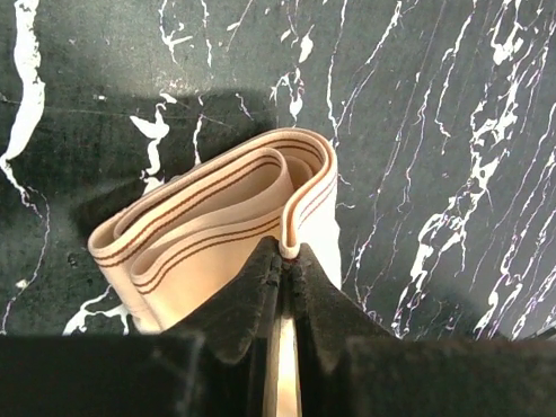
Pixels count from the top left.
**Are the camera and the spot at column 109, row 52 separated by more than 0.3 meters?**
no

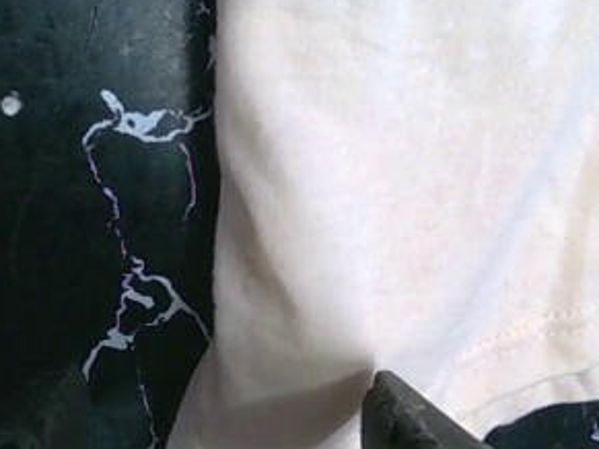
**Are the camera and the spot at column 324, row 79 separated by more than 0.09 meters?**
yes

